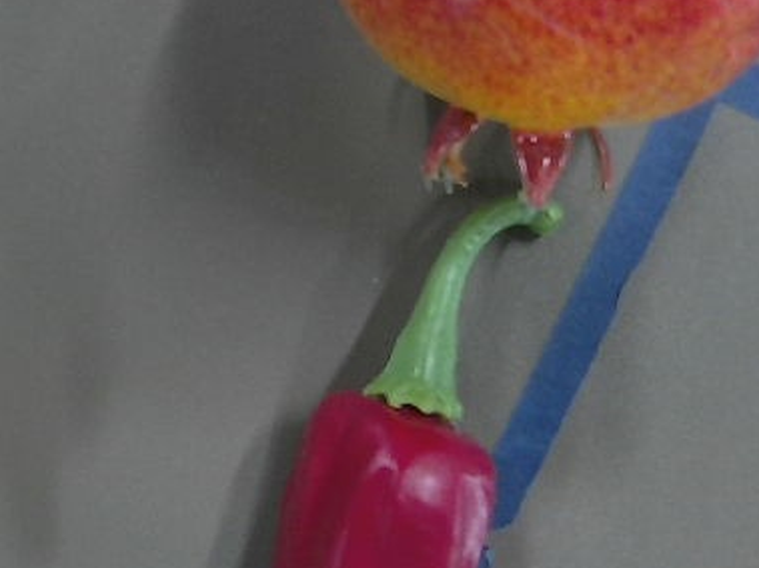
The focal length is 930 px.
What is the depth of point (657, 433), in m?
0.186
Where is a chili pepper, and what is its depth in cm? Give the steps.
Location: (389, 493)
Opposite edges: (298, 454), (493, 492)
Size in the image = sqrt((493 - 298)**2 + (492 - 454)**2) = 199 px
True size ~ 3.5 cm
Distance = focal length * true size / size in the image = 930 * 3.5 / 199 = 16.4 cm
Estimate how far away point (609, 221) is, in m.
0.186
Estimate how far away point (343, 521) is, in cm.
15.4
